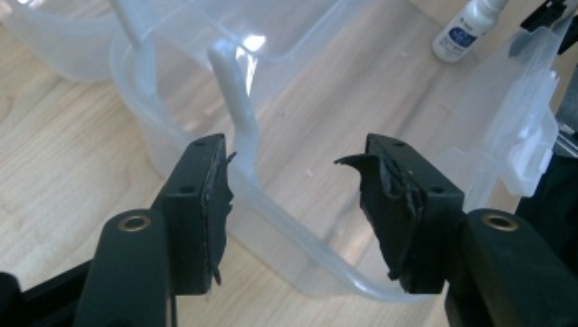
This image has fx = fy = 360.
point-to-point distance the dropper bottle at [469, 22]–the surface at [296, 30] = 14.8cm
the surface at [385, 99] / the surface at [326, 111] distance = 6.0cm
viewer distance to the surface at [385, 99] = 32.2cm
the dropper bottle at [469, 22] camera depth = 31.4cm
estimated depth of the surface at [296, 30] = 32.9cm
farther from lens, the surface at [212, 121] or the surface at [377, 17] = the surface at [377, 17]
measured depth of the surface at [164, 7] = 30.1cm
